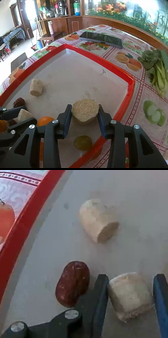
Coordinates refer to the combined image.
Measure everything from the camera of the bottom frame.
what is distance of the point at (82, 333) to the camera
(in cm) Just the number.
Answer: 7.4
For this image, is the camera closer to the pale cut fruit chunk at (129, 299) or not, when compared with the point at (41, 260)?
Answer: Yes
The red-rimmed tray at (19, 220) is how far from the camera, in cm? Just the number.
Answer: 13.0
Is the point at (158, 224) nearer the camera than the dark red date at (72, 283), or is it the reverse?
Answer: dark red date at (72, 283)
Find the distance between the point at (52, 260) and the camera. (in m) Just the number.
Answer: 0.142
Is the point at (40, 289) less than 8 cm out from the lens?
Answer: No
